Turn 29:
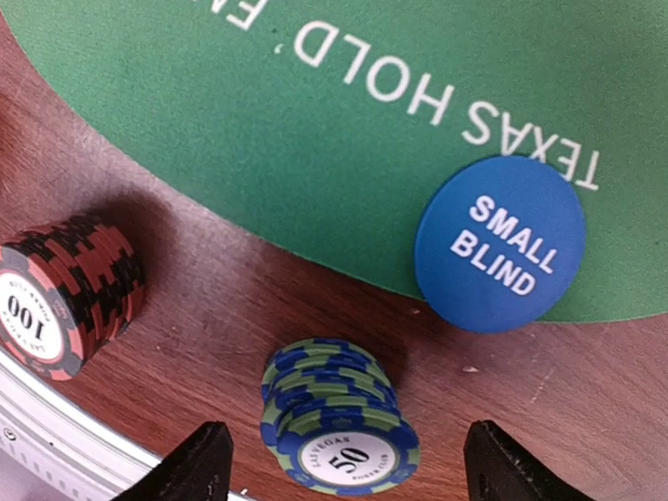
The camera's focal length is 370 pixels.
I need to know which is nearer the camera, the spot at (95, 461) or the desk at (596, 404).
the desk at (596, 404)
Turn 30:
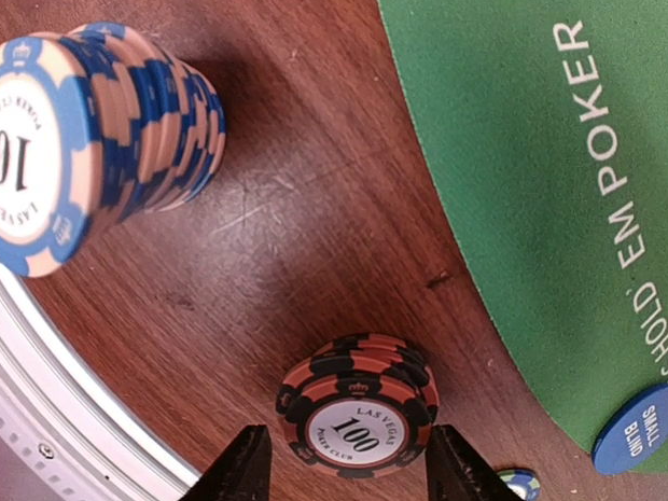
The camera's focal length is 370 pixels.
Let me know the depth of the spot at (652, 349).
9.2 centimeters
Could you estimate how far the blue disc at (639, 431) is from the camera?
9.8 centimeters
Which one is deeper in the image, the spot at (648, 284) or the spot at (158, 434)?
the spot at (158, 434)
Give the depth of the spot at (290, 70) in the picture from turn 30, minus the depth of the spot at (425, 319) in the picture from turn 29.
-2.2 centimeters
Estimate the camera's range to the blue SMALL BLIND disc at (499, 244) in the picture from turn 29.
8.4 centimeters
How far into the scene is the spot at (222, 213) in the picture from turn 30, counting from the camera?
9.0 centimeters
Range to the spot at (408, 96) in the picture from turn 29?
7.7 centimeters
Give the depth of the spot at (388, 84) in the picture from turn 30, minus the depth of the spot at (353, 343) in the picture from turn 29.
-2.7 centimeters
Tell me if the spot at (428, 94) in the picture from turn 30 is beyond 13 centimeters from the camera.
no
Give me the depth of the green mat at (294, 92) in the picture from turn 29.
7.8 centimeters
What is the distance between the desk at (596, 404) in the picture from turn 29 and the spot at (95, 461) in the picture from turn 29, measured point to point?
24.5 centimeters
